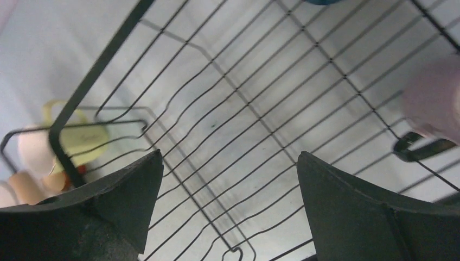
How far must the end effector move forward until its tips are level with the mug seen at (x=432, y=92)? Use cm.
Something like 7.1 cm.

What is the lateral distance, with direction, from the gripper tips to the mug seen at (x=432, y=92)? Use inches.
6.9 in to the right to line up with the mug seen at (x=432, y=92).

